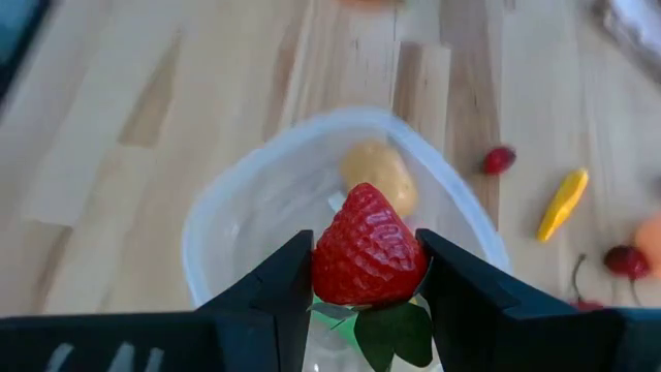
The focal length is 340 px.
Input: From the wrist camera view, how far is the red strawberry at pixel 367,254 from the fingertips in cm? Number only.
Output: 2.2
